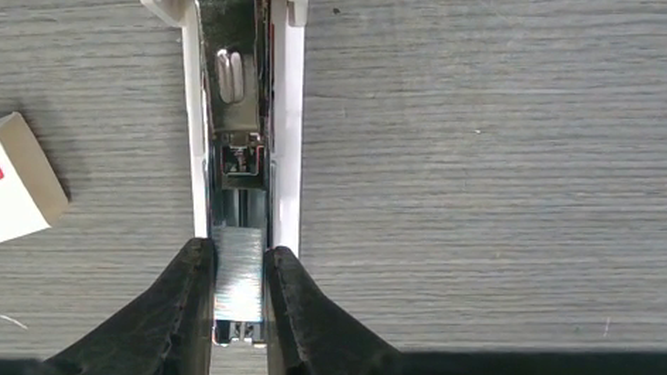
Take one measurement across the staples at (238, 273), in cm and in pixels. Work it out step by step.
Real size ~ 2.4 cm
Endpoints: (238, 227), (238, 321)
Apparent size = 321 - 227 = 94 px
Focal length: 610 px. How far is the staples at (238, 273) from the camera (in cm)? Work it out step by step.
Distance from the camera = focal length * real size / apparent size = 610 * 2.4 / 94 = 15.6 cm
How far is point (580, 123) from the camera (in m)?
0.162
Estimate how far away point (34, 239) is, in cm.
18.9
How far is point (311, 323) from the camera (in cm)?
9.2
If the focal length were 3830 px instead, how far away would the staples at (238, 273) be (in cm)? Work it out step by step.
Distance from the camera = focal length * real size / apparent size = 3830 * 2.4 / 94 = 97.8 cm
